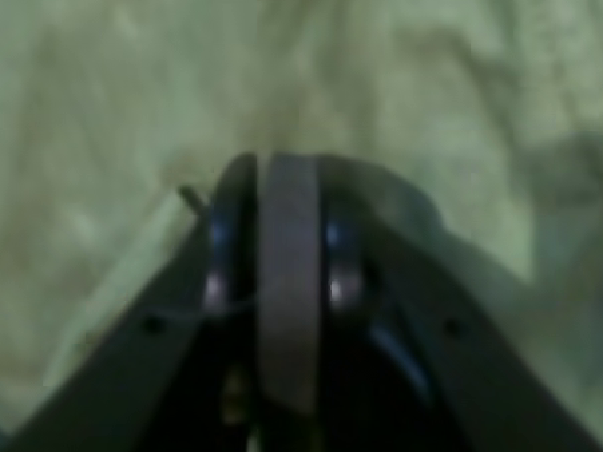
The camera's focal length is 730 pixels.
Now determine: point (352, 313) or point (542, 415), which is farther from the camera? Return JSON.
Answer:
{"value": "point (352, 313)"}
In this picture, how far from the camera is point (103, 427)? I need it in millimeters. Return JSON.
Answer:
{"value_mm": 67}
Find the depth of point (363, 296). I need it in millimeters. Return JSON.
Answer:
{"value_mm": 91}
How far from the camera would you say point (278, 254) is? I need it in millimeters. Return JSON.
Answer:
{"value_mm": 92}
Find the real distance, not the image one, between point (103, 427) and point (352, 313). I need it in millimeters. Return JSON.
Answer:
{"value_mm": 34}
